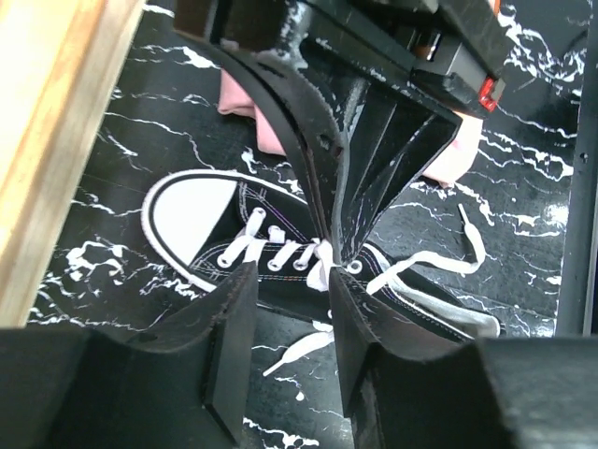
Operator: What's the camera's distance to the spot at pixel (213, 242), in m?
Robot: Depth: 0.242m.
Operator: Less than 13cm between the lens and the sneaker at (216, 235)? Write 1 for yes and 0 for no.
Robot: 0
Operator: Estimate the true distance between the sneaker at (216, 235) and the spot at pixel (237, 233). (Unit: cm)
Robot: Roughly 1.4cm.
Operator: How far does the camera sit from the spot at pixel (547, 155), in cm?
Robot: Looks like 33.6cm.
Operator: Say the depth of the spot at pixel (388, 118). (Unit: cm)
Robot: About 13.6cm from the camera.
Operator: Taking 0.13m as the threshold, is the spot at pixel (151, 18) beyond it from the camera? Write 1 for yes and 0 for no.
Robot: 1
